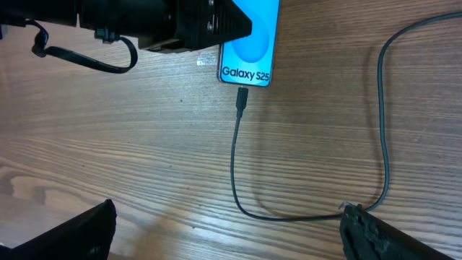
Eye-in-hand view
### Is the gripper going to be short of the phone even after moving 4in in the direction it points? True or false?
True.

### Is the pointing axis of your fingers within 1.3in of the phone? True or false?
False.

